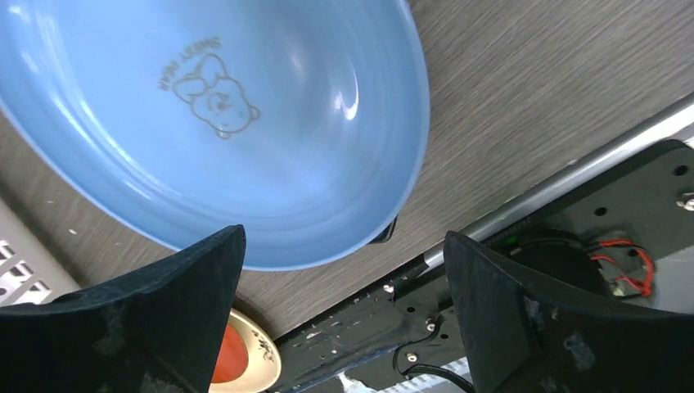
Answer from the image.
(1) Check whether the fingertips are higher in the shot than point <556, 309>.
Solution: yes
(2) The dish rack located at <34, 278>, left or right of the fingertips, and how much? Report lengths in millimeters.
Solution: left 240
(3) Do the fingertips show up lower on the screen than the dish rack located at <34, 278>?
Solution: no
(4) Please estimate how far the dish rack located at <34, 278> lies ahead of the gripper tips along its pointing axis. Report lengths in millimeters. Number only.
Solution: 41
